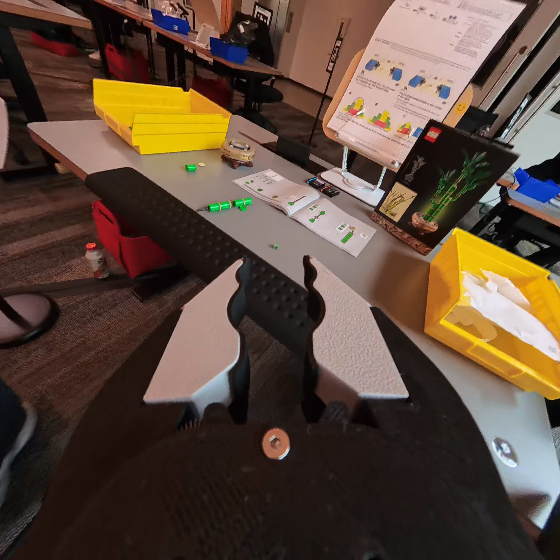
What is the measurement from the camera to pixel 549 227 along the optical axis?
1.470m

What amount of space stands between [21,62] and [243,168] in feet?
4.900

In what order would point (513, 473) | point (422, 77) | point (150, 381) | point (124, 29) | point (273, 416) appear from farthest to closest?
1. point (124, 29)
2. point (273, 416)
3. point (422, 77)
4. point (513, 473)
5. point (150, 381)

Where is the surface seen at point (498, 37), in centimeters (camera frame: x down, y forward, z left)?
(-56.1, 54.4, -50.6)

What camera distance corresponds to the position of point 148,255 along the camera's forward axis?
1.127 m

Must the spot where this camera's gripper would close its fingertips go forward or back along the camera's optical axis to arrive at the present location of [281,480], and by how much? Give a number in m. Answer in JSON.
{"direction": "back", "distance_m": 0.108}

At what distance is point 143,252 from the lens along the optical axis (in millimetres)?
1092

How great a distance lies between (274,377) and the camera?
40.42 inches

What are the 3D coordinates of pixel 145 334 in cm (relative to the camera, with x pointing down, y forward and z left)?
(23.6, 100.7, 57.7)

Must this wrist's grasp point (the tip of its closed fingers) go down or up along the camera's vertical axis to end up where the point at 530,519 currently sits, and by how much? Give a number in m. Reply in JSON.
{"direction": "down", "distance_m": 0.294}

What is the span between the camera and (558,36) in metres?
2.736

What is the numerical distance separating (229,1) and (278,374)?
409.1cm

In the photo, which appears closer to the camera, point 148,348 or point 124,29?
point 148,348

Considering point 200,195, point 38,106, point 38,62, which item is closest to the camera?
point 200,195

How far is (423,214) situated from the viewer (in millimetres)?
600

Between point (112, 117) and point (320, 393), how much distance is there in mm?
814

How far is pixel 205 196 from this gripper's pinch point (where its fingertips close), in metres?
0.478

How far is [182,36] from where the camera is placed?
2.279 metres

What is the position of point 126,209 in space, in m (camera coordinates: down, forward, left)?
(-0.131, 0.437, 0.286)

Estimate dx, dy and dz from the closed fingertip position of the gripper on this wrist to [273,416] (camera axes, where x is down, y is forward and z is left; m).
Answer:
(0.550, 0.769, 0.024)

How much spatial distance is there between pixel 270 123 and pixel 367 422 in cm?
389.9

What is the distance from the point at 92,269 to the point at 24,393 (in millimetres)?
523

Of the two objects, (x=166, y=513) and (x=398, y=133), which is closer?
(x=166, y=513)

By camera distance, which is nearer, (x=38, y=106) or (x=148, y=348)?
(x=148, y=348)

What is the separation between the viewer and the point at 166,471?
4.6 centimetres

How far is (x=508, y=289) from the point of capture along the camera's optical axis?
1.519 ft

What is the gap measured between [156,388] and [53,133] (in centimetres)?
81.8
